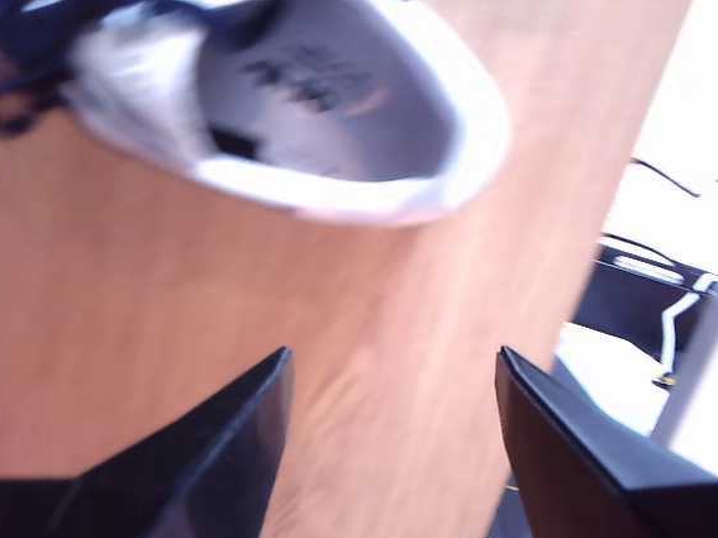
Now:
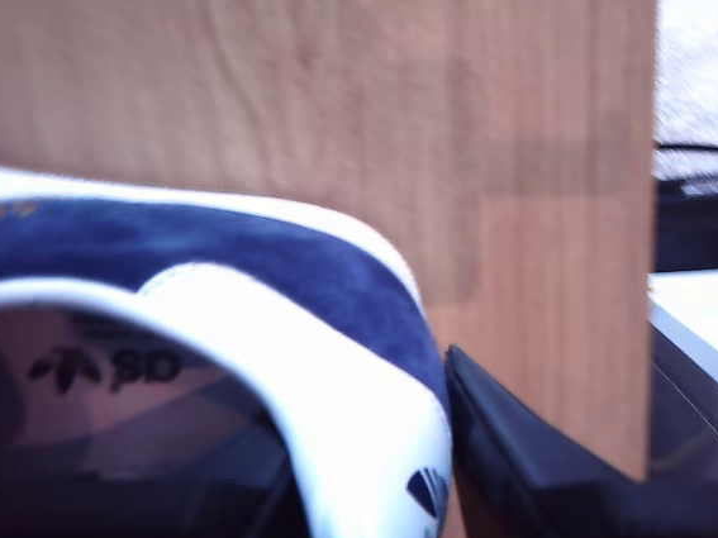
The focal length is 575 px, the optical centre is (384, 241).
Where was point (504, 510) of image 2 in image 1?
on the gripper
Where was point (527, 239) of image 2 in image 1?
[561, 159]
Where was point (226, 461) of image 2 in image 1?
on the gripper
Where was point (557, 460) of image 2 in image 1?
on the gripper
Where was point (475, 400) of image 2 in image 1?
on the gripper
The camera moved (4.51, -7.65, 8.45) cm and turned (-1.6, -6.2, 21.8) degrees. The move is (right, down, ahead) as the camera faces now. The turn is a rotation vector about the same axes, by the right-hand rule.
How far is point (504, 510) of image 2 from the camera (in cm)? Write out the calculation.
Same point in image 1: it moves with the camera, so can't triangulate
Depth by eye ≈ 8.7 cm
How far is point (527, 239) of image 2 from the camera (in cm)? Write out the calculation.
Same point in image 1: (561, 159)
Lens distortion: small
Corrected for the turn = (561, 159) rotated by (1.6, 6.2, -21.8) degrees = (583, 65)
Disparity in y = 65 - 239 = -174 px
Pixels from centre = 65 - 241 = -176 px
Depth = (focal length * move down - pixels from centre * move ahead) / disparity = (575 * (-7.65) - (-176) * 8.45) / (-174) = (-4398.75 - (-1487.2)) / (-174) = -2911.55 / (-174) = 16.7 cm
